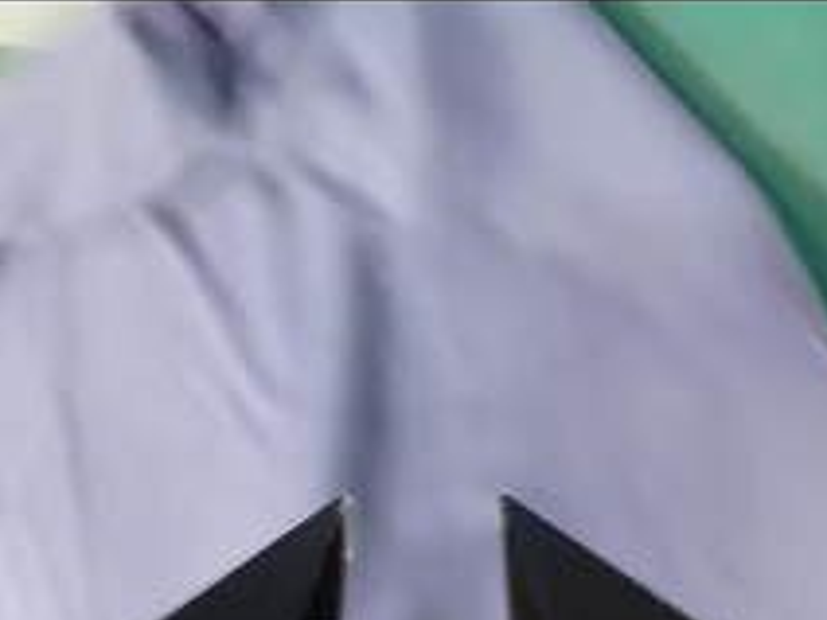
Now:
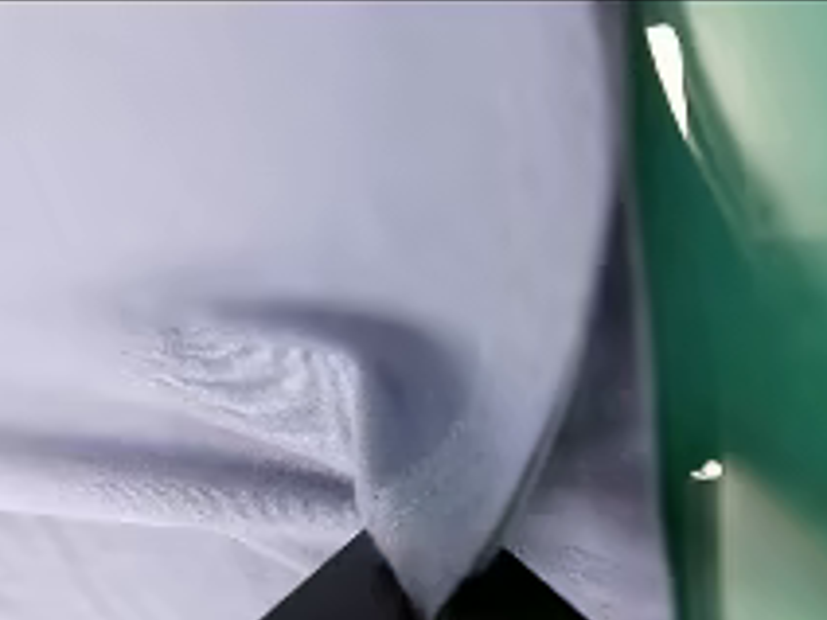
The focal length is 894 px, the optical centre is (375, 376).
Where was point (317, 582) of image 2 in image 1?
on the gripper
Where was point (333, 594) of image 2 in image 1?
on the gripper
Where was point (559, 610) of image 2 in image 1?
on the gripper
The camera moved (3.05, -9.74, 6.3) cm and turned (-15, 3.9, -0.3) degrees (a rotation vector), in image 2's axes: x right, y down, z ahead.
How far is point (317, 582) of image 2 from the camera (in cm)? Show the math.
In image 1: it moves with the camera, so can't triangulate
Estimated depth: about 15.1 cm
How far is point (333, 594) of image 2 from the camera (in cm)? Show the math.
In image 1: it moves with the camera, so can't triangulate
Estimated depth: about 14.6 cm
